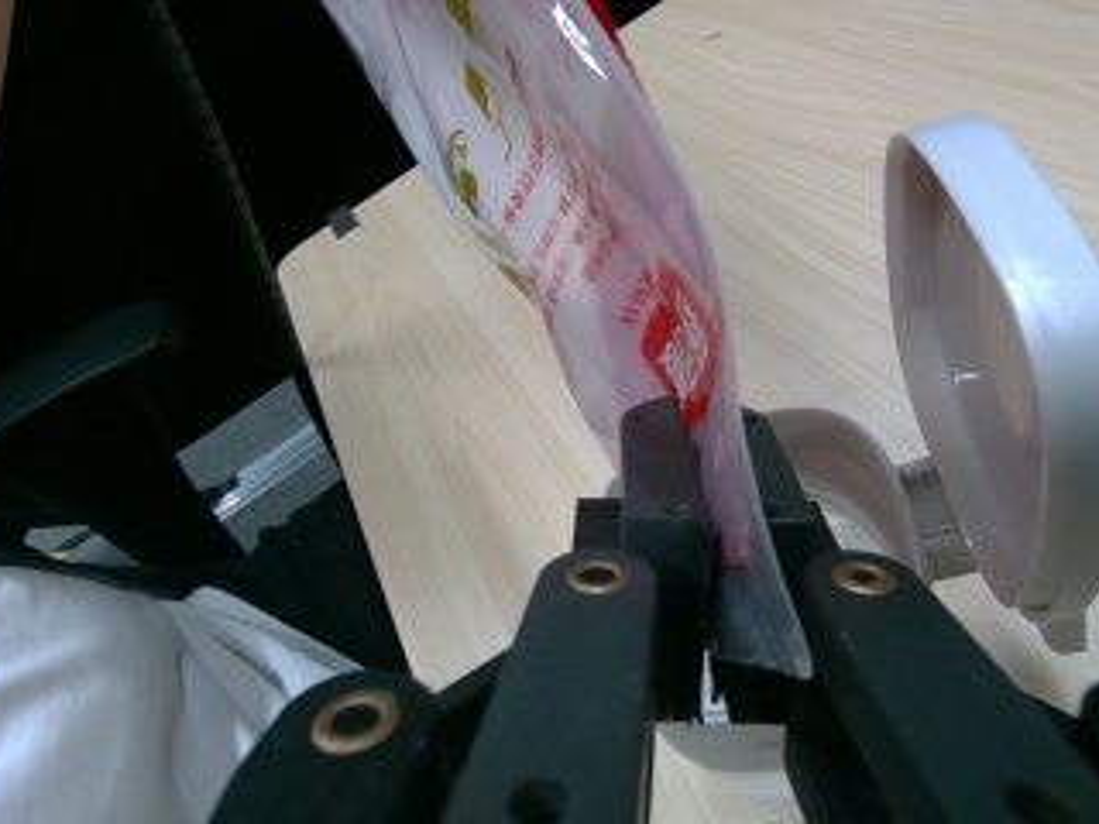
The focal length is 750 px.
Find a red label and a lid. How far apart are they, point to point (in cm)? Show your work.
Red label: at (681, 338), depth ≈ 10.0 cm
Lid: at (977, 214), depth ≈ 10.1 cm
Gap across the image ≈ 4.4 cm
Depth gap = 10.1 - 10.0 = 0.1 cm
Distance = √(gap across the image² + depth gap²) = √(4.4² + 0.1²) = 4.4 cm
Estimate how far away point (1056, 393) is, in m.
0.090
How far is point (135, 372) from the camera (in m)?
0.474
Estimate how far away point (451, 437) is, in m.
0.393
